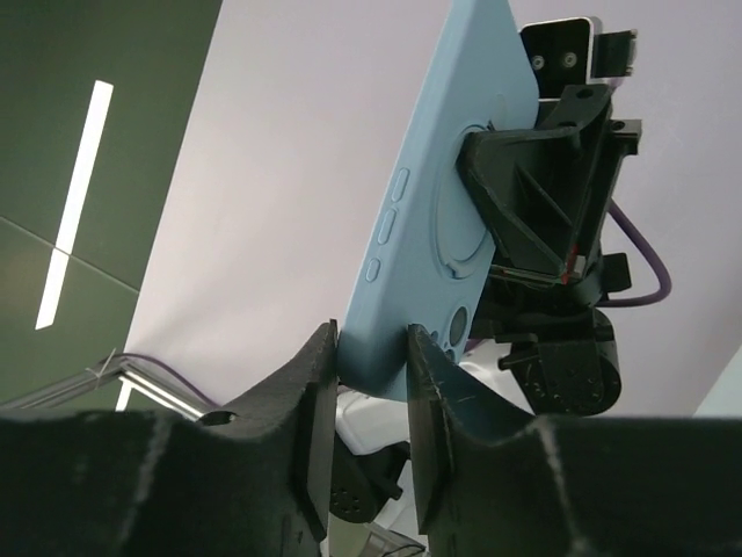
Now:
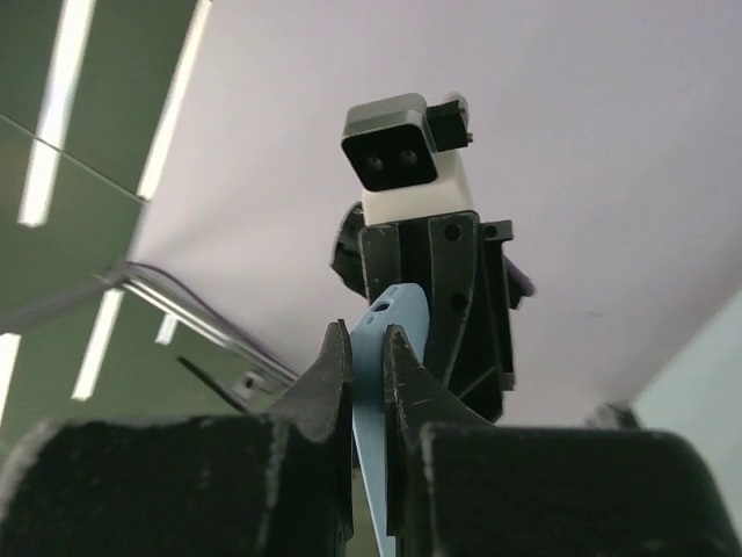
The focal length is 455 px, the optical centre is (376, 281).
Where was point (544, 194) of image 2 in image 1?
hidden
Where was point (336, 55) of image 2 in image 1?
[310, 138]
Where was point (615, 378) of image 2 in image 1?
hidden
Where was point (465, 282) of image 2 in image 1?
moved
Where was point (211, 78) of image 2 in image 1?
[197, 170]
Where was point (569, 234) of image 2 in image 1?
hidden
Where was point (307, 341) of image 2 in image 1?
hidden
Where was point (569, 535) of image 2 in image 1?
on the gripper
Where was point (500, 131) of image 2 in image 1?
hidden
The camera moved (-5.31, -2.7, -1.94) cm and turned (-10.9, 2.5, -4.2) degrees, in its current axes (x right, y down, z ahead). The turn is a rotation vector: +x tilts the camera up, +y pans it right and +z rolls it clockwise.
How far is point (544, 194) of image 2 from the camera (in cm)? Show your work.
Same point in image 1: hidden, so can't triangulate
Depth ≈ 69.9 cm
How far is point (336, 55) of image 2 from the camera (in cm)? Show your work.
Same point in image 1: (310, 138)
Lens distortion: small
Without the rotation = (310, 138) rotated by (10.9, -2.5, 4.2) degrees = (298, 28)
Disparity in x = 298 − 336 = -38 px
Pixels from centre = 298 − 376 = -78 px
Depth = (focal length × move right − pixels from centre × move ahead) / disparity = (455 × (-5.31) − (-78) × (-1.94)) / (-38) = (-2416.05 − 151.32) / (-38) = -2567.37 / (-38) = 67.6 cm
